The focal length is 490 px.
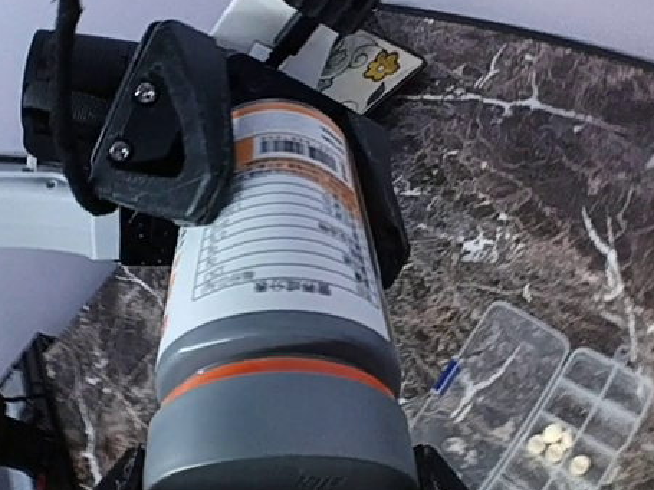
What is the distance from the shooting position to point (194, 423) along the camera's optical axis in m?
0.072

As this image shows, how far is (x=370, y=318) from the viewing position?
93 mm

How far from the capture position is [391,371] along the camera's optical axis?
3.71 inches

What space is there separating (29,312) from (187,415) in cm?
71.9

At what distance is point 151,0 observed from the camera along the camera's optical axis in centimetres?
55.9

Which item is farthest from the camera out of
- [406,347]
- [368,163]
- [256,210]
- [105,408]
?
[105,408]

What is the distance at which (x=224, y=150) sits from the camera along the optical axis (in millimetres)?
109

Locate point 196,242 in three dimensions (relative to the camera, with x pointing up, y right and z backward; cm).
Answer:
(0.1, -2.9, -10.7)

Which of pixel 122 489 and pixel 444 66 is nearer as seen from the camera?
pixel 122 489

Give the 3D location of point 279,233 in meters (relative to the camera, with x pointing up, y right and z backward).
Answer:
(0.002, -0.010, -0.099)

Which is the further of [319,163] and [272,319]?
[319,163]

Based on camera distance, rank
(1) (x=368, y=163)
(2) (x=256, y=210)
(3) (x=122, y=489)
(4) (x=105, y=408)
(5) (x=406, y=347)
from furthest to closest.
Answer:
(4) (x=105, y=408) → (5) (x=406, y=347) → (1) (x=368, y=163) → (2) (x=256, y=210) → (3) (x=122, y=489)

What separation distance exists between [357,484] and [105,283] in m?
0.646

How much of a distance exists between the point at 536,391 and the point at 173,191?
293 millimetres

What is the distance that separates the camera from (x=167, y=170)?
15.6 centimetres

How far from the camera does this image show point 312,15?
0.543 feet

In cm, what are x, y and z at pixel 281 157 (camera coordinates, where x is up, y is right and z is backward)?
(2.1, -1.1, -11.7)

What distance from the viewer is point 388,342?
3.72 inches

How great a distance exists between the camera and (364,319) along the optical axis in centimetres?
9.2

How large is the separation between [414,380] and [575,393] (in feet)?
0.401

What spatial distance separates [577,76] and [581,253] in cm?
19.5

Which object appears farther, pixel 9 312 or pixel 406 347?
pixel 9 312

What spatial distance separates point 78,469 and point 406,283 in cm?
42.1
